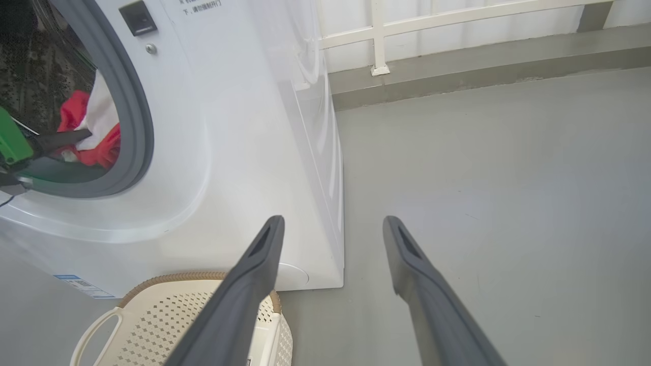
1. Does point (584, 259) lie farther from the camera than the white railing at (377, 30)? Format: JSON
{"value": false}
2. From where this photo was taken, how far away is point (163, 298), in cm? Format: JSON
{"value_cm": 40.8}
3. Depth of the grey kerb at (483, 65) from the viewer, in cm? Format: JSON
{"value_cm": 85.4}
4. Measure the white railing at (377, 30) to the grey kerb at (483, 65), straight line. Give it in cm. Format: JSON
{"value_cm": 39.0}
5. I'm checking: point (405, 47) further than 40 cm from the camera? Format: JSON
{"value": true}
